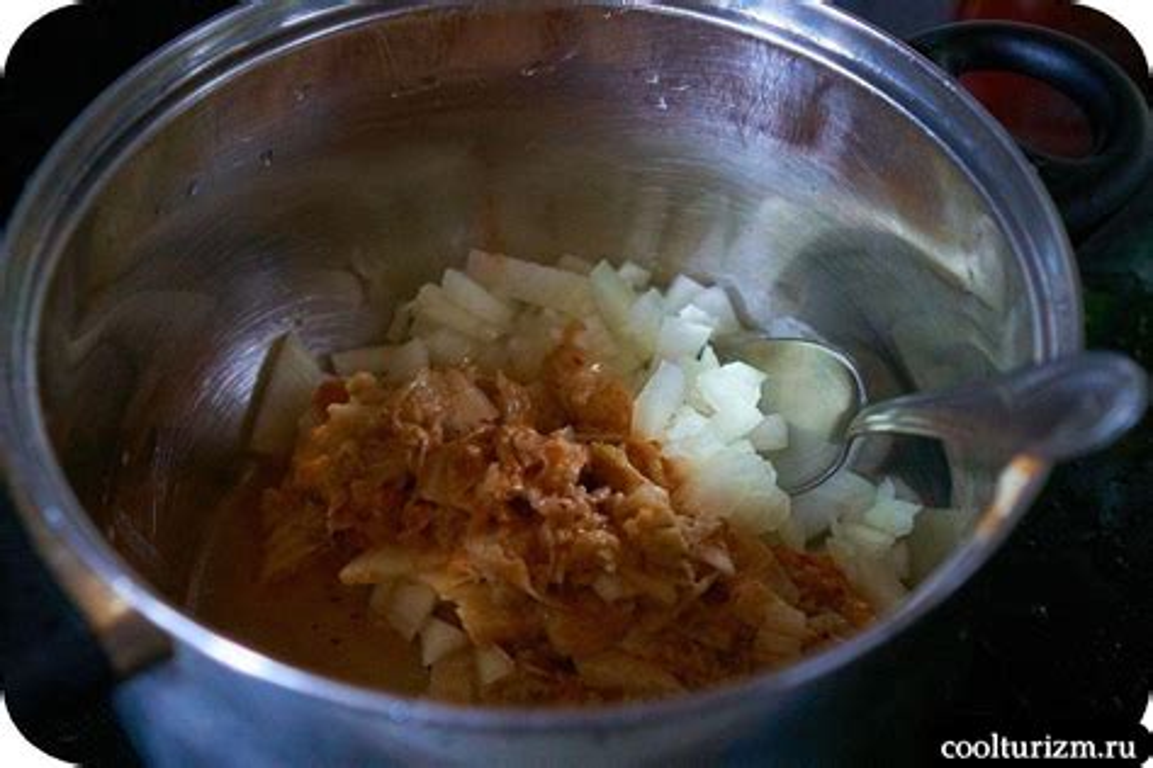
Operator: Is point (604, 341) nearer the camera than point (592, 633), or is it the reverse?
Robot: point (592, 633)
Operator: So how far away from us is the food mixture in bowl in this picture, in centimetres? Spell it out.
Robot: thirty-eight centimetres
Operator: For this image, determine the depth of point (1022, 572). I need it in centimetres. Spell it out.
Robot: forty-one centimetres
